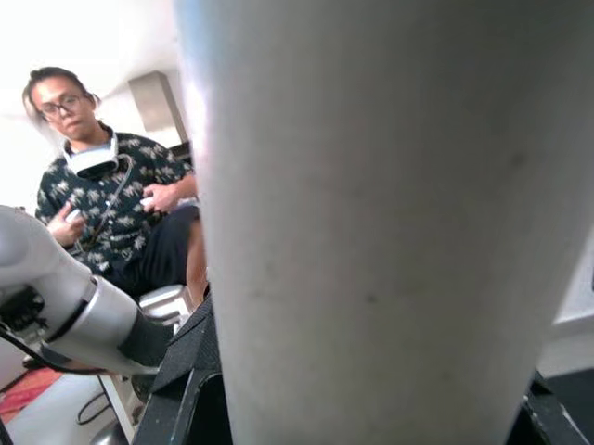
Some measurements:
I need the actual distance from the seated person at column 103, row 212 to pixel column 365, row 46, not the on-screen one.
1322 millimeters

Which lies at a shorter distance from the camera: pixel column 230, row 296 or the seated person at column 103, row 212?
pixel column 230, row 296

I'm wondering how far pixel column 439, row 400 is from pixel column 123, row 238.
1277 millimeters

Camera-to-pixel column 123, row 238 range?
1197 millimeters

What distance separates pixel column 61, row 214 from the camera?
1208 millimeters

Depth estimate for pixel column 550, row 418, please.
62 millimeters

